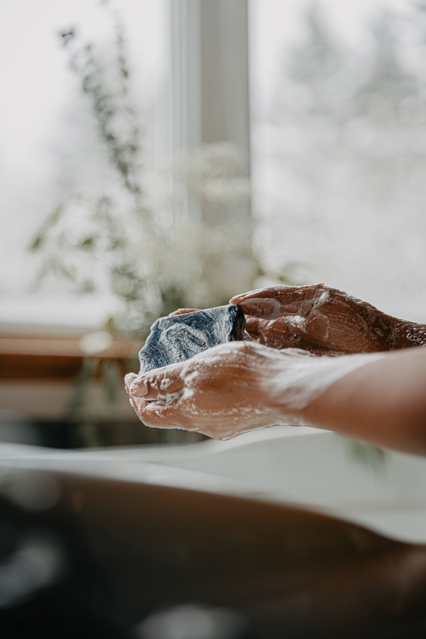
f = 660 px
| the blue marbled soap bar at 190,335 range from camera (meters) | 0.508 |
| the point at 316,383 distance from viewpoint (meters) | 0.366 |
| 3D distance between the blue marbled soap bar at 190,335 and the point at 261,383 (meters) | 0.128 |
